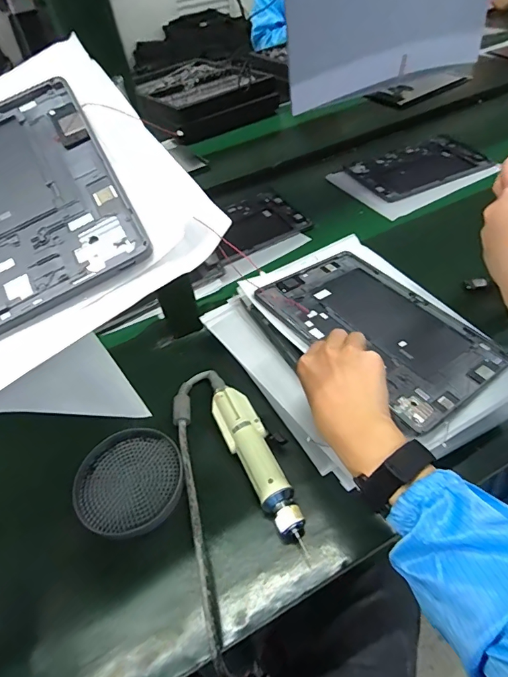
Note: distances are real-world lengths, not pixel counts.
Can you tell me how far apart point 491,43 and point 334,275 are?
1.285 m

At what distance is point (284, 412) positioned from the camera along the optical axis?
0.462 meters

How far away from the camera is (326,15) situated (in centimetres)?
77.0

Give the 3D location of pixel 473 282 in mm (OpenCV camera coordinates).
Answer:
(316, -81, 599)

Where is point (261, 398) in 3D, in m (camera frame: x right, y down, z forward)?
(0.009, 0.070, 0.488)

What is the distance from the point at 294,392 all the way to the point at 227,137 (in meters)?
0.843

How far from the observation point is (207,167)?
3.219 feet

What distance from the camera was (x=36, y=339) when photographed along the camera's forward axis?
237mm

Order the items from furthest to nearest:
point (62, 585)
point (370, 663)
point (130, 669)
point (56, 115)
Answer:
1. point (370, 663)
2. point (62, 585)
3. point (130, 669)
4. point (56, 115)

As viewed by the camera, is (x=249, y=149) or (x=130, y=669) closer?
(x=130, y=669)

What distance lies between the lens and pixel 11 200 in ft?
0.894

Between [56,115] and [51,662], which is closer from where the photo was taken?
[56,115]

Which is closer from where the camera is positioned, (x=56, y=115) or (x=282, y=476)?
(x=56, y=115)

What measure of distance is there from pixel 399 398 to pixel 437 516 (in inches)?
6.16

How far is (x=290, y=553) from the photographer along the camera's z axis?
39.7 centimetres

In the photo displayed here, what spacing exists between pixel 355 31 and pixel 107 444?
0.850m

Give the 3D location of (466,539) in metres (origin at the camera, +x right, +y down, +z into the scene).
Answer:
(0.131, 0.123, 0.257)

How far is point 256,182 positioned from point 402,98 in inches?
19.91

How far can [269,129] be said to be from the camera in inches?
43.42

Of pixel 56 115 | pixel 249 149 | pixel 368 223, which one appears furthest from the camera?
pixel 249 149

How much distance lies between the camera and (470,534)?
0.257 metres

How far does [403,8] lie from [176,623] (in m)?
1.027

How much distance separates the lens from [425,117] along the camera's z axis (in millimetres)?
1003
